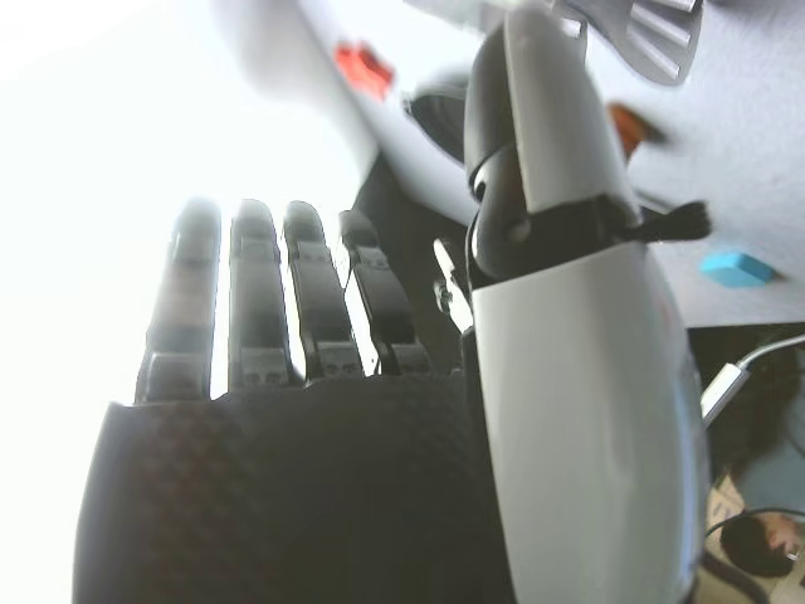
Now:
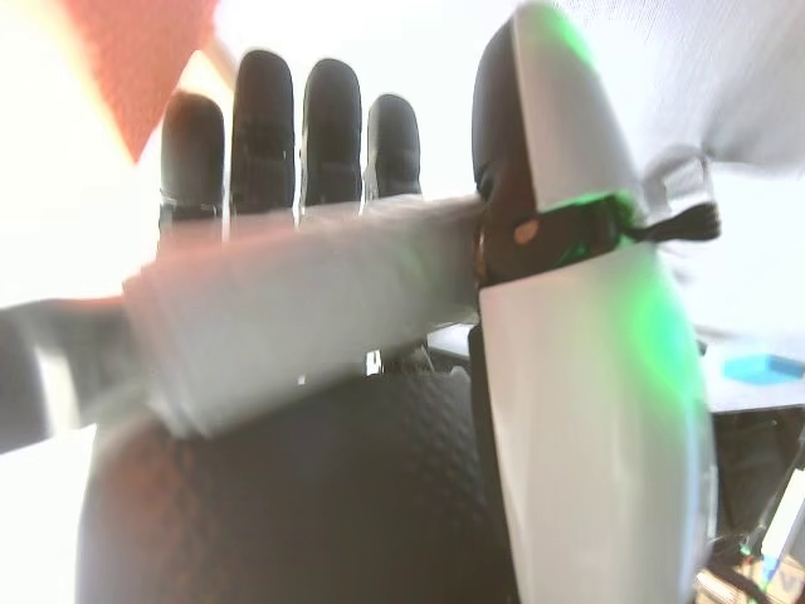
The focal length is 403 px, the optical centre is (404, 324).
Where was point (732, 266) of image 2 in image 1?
[714, 133]
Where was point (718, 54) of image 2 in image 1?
out of view
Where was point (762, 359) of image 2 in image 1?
[737, 257]
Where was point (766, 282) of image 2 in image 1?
[743, 158]
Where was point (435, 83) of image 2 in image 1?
out of view
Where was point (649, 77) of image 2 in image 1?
out of view
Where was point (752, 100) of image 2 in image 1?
out of view
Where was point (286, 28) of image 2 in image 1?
out of view
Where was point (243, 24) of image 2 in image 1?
out of view
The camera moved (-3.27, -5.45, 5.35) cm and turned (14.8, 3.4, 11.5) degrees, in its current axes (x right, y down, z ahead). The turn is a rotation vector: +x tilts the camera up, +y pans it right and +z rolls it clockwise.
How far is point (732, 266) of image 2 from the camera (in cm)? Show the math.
Match in image 1: (714, 133)
Lens distortion: too large to triangulate
Depth ≈ 22.4 cm
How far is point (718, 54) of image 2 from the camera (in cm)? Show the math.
Match in image 1: out of view, so can't triangulate
Depth ≈ 11.7 cm
